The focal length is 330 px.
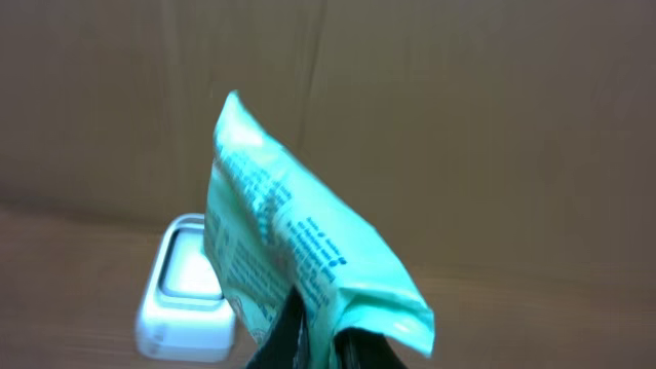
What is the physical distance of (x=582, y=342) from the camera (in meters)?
0.450

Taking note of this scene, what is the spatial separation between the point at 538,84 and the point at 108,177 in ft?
1.695

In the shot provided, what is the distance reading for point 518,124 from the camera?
36.5cm

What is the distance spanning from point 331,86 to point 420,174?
0.519ft

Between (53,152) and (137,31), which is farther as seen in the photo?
(53,152)

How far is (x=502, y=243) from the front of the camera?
0.486 meters

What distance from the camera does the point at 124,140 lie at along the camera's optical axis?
39.6 centimetres

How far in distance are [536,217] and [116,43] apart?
542 mm

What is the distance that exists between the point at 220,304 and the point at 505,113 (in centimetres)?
35.8

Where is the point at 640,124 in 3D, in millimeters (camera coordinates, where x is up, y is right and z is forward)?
(64, 337, 360)

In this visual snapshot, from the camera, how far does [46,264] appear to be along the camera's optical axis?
397 mm

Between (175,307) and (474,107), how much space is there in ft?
1.206

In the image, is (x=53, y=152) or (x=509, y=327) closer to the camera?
(x=53, y=152)

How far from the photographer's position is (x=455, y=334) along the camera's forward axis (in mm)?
425

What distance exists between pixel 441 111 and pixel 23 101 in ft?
1.534

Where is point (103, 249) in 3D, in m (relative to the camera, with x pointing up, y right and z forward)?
(-0.084, -0.292, 0.427)

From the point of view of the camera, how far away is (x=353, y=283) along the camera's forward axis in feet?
0.244

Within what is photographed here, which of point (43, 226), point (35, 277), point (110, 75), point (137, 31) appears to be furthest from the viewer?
point (43, 226)

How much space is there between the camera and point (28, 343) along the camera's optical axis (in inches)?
12.99

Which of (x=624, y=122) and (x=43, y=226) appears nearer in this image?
(x=624, y=122)

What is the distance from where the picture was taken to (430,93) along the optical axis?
34.6cm

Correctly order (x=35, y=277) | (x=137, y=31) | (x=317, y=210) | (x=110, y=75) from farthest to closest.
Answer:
(x=35, y=277) → (x=110, y=75) → (x=137, y=31) → (x=317, y=210)

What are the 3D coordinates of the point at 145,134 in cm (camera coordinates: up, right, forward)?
(6.0, -21.7, 39.0)
